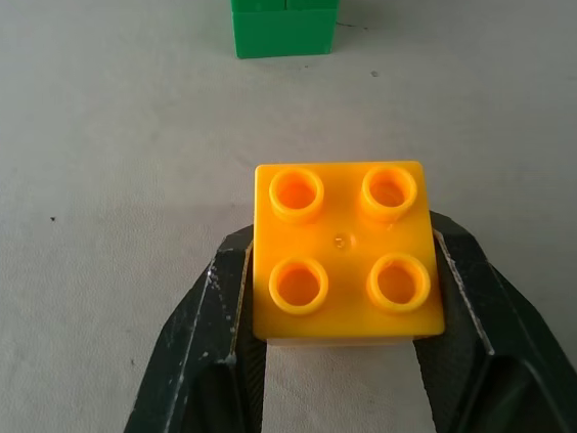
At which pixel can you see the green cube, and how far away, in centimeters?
(284, 14), 13.4 centimeters

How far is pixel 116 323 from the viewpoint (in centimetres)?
11.0

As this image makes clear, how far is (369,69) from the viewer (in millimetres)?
146

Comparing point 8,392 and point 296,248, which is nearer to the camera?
point 296,248

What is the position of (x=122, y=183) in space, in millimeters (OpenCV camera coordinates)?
(-52, -10, 127)

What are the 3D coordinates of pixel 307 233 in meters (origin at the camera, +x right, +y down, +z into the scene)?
(0.004, 0.003, 0.078)

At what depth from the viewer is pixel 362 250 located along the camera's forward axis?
7.6cm

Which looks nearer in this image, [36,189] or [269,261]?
[269,261]

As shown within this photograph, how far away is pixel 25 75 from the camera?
14.5 cm

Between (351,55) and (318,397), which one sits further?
(351,55)

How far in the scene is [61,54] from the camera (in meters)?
0.15

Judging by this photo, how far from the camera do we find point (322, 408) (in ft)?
0.31

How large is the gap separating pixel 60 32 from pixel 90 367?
125 millimetres

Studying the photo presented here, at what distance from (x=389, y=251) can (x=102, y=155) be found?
3.98 inches

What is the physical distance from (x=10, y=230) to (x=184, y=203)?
5.2 cm

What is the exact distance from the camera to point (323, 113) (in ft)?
0.46

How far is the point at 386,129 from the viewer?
136 mm

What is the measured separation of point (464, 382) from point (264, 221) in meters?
0.04
